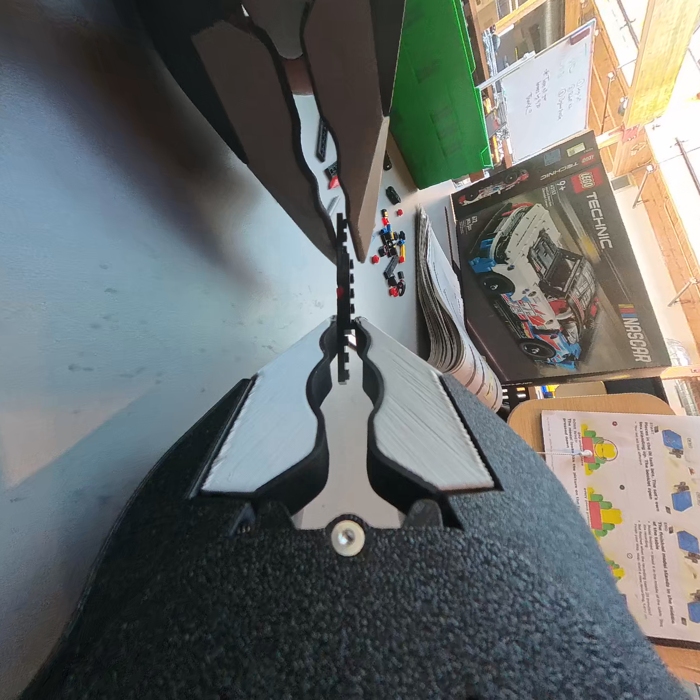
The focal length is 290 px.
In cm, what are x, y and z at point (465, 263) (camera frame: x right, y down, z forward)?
(24.5, -18.6, 62.7)

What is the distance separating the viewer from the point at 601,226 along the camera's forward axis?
50.0 cm

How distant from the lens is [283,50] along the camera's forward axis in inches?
5.06

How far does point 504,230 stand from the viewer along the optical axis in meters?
0.597

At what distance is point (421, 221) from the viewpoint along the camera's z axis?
0.401 metres

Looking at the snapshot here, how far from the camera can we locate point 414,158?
0.408m

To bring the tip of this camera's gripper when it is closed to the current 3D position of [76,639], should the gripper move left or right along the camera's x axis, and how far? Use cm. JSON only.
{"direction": "left", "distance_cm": 4.0}

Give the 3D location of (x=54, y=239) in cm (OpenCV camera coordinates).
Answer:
(-9.0, -3.4, 9.0)

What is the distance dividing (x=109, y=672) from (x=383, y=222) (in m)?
0.333

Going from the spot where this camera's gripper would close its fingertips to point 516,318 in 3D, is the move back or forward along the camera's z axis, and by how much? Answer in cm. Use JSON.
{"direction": "forward", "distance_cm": 38.6}

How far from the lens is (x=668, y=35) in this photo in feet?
13.537

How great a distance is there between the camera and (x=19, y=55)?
90 millimetres

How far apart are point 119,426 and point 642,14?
801.1cm

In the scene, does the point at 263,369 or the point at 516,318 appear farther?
the point at 516,318

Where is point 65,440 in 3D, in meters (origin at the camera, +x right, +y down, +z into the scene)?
(-0.082, 0.026, 0.084)

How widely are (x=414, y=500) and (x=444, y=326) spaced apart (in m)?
0.278

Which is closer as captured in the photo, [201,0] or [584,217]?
[201,0]

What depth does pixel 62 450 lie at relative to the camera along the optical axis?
83 mm

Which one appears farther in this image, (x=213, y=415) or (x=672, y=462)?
(x=672, y=462)

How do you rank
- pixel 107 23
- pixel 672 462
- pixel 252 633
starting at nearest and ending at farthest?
pixel 252 633 → pixel 107 23 → pixel 672 462

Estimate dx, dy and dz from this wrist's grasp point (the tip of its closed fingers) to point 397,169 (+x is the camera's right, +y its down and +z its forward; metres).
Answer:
(0.063, -0.222, 0.232)

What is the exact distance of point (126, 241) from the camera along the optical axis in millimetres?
106

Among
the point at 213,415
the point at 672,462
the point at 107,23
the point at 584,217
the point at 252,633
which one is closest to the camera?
the point at 252,633

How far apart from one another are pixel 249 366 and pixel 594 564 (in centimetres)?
13.1

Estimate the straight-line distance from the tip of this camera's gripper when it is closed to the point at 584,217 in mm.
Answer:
596

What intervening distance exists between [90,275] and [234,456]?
8.0cm

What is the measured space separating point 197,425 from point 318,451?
3.4 centimetres
